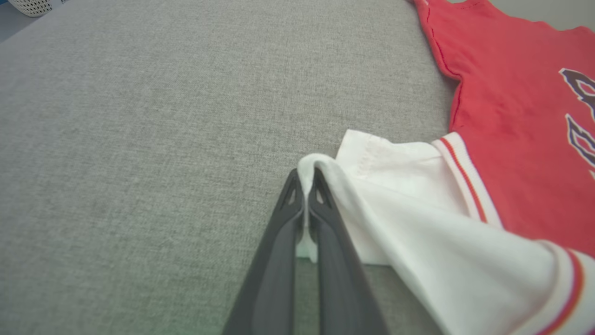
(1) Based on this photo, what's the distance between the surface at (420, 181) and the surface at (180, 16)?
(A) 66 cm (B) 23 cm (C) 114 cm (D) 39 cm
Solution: B
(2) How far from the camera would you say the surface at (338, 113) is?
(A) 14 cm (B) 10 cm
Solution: A
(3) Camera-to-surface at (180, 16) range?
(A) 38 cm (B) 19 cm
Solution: B
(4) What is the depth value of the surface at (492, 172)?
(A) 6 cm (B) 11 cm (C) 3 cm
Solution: B
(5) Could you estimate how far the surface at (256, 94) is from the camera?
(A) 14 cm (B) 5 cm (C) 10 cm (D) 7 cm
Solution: A
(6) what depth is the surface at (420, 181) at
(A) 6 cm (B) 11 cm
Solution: B
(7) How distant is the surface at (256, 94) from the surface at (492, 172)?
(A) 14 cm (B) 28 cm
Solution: A
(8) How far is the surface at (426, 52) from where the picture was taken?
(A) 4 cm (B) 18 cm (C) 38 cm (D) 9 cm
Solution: B
